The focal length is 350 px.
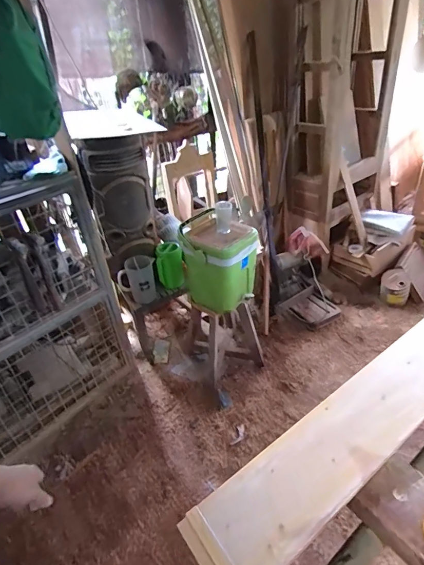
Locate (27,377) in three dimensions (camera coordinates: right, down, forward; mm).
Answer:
(-738, 382, 1413)

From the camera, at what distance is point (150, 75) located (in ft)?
6.85

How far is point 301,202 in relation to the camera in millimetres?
2295

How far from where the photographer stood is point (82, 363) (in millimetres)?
1624

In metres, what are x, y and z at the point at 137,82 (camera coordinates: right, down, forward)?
(-0.440, -1.200, 2.091)

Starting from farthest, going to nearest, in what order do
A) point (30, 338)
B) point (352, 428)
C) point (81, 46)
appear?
point (81, 46)
point (30, 338)
point (352, 428)

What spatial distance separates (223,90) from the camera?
7.643 ft

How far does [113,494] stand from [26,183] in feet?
4.02

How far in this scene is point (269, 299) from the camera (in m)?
2.13

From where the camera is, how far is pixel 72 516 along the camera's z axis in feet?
4.39

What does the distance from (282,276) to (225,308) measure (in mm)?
848

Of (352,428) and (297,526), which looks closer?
(297,526)

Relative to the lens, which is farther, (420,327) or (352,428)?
(420,327)

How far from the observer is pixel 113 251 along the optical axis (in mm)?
1647

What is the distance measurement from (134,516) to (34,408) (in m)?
0.58

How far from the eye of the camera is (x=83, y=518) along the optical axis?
4.368 feet

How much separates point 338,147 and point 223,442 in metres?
1.73

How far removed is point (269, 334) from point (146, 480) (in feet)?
3.29

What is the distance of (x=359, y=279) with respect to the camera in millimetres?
2223

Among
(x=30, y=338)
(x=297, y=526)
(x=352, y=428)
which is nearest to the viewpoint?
(x=297, y=526)

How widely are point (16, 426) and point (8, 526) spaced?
0.34m

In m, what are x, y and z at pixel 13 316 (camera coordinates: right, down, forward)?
(-0.700, 0.121, 1.245)

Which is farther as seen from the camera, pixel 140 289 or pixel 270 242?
pixel 270 242
